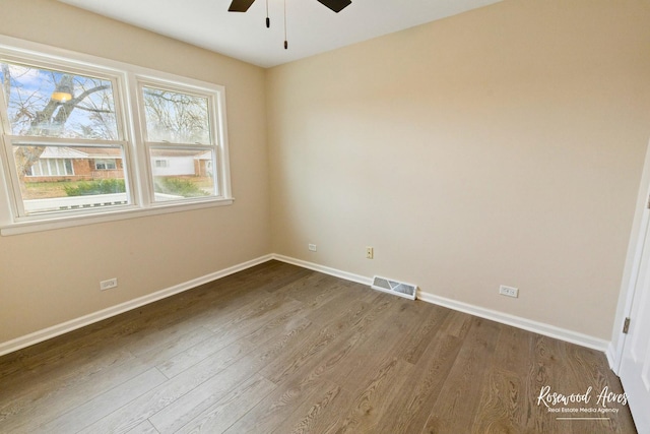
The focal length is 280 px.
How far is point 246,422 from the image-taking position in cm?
154

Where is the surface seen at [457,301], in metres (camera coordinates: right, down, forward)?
(1.27, 0.81, 2.70)

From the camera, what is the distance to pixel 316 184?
3.53 m

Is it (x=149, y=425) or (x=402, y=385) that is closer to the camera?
(x=149, y=425)

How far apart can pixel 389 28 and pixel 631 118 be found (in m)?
1.96

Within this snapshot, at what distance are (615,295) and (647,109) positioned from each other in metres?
1.29

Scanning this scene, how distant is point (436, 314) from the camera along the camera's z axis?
8.60ft

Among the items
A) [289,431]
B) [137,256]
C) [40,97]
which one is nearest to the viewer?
[289,431]

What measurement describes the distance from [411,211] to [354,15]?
1826 mm

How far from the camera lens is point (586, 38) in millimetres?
1929

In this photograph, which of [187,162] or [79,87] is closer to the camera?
[79,87]

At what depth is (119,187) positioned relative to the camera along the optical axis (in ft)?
8.73

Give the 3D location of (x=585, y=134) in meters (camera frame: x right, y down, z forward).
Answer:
(1.85, -0.59, 2.00)

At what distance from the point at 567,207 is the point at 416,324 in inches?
58.2

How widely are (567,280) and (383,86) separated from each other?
231 centimetres

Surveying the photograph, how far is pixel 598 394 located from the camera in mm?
1701

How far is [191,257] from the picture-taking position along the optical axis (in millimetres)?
3186

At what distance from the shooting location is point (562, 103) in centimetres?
205

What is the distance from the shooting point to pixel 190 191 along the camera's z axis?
3234 millimetres

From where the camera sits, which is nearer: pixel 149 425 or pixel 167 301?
pixel 149 425

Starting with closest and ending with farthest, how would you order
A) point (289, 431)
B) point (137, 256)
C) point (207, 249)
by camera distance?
point (289, 431) < point (137, 256) < point (207, 249)

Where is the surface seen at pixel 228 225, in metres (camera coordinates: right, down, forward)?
(-1.22, 0.10, 3.54)

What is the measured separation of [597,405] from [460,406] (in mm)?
799
